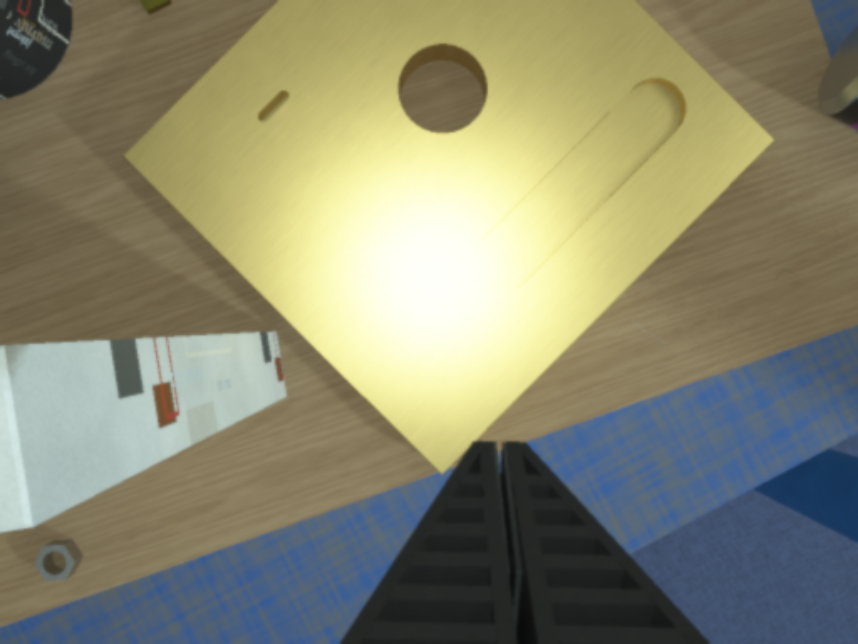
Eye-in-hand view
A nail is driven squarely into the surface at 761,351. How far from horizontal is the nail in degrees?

89 degrees

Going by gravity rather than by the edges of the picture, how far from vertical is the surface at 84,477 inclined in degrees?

0 degrees

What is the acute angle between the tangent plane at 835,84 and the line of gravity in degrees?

0 degrees

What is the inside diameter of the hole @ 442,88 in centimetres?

3.9 cm

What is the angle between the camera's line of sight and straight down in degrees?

0 degrees

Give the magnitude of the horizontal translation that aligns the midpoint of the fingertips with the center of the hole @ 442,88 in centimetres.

12.7 cm

